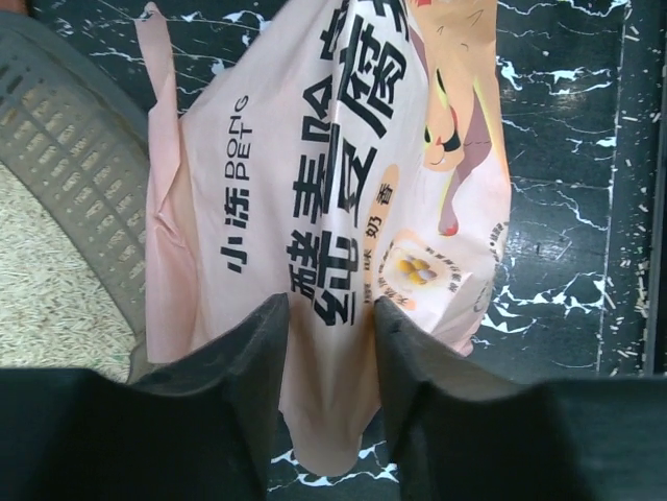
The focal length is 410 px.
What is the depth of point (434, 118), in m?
0.179
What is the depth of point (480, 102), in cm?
21.1
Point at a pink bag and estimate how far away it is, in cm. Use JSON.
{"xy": [304, 183], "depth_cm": 13.7}
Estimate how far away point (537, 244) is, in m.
0.281
